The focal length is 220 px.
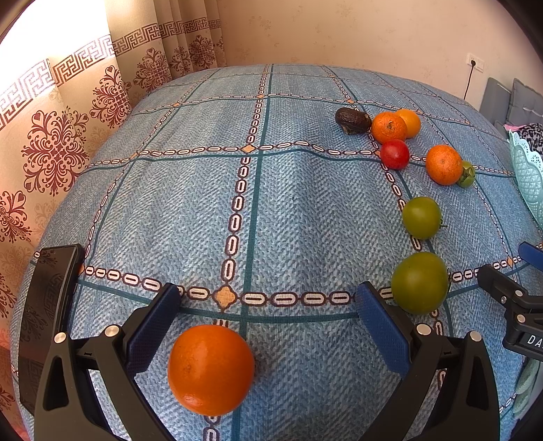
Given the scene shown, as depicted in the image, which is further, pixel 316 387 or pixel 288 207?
pixel 288 207

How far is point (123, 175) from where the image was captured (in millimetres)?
169

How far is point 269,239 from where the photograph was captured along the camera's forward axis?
0.416 ft

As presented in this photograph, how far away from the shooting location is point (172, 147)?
0.629 feet

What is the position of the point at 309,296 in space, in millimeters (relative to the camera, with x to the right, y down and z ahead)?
(20, 40, 106)

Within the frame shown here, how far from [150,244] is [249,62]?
114.4 cm

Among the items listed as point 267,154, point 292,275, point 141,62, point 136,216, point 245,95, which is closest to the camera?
point 292,275

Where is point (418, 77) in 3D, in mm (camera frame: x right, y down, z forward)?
(846, -823, 811)

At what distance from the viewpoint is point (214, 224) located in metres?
0.136

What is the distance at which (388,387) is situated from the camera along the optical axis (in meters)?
0.072

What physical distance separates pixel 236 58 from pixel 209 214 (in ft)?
3.703

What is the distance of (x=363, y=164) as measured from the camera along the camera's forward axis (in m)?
0.171

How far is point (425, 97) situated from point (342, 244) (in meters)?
0.424

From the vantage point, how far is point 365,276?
0.373ft

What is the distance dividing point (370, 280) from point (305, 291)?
0.132 ft

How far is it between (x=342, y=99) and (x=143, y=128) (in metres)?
0.279

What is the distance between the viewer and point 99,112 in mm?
269

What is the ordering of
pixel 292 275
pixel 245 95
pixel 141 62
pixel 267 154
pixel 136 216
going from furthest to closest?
pixel 141 62
pixel 245 95
pixel 267 154
pixel 136 216
pixel 292 275

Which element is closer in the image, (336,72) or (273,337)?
(273,337)

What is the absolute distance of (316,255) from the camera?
0.397 ft

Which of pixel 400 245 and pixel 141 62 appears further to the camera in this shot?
pixel 141 62

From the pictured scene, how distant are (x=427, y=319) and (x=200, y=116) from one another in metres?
0.292

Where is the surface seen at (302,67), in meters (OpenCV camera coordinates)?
(0.072, -0.342, 0.389)
